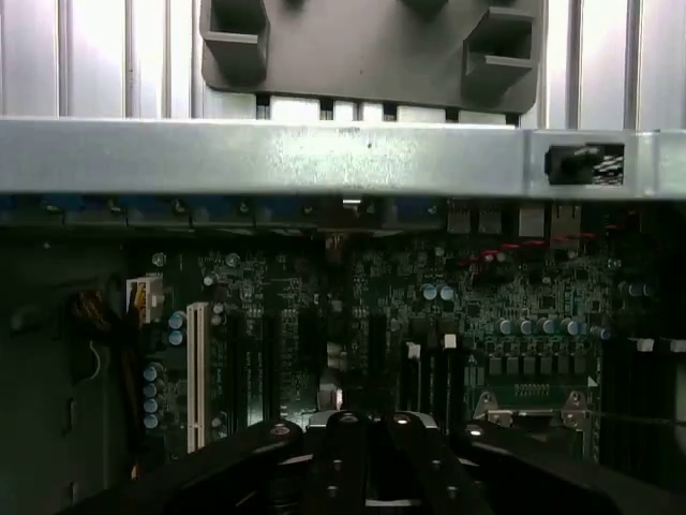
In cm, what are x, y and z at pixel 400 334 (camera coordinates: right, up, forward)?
(3.4, -4.2, 24.8)

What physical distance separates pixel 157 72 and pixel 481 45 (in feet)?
0.648

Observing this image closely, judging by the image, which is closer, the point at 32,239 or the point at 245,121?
the point at 245,121

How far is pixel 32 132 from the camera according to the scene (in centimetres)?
9.2

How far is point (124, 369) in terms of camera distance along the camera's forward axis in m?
0.224

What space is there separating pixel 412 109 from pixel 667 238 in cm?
17.6

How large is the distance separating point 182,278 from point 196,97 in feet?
0.370

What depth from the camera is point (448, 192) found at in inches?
3.84

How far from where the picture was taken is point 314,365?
0.808 ft

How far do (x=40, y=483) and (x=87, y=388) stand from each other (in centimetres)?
4.2

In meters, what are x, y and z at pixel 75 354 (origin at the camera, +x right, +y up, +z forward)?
(-0.120, -0.041, 0.189)

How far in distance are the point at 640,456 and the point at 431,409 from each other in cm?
13.6

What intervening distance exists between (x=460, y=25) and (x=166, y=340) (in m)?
0.261

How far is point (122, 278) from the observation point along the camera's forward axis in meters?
0.231

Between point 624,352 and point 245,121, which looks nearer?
point 245,121

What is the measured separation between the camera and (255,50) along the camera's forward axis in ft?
0.740

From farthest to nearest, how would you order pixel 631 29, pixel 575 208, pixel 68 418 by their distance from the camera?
pixel 631 29 > pixel 575 208 > pixel 68 418

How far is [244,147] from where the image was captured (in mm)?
94

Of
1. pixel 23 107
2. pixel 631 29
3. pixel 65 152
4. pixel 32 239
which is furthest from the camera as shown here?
pixel 631 29

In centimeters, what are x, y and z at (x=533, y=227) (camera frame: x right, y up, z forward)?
(10.2, 1.8, 22.4)

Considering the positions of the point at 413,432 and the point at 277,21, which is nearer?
the point at 413,432

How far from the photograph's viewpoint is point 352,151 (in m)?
0.096

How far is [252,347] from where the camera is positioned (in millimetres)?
244
